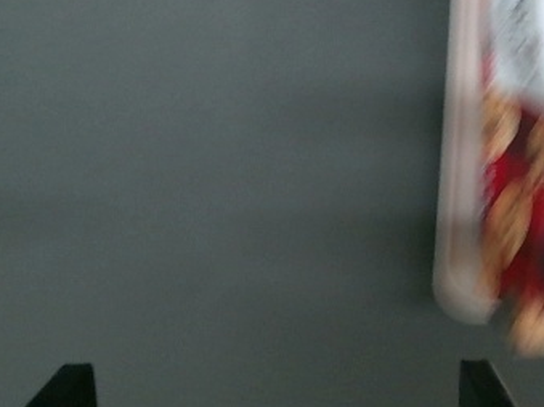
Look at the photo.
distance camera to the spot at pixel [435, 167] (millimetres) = 419
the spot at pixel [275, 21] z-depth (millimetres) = 393
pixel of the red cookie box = [539, 133]
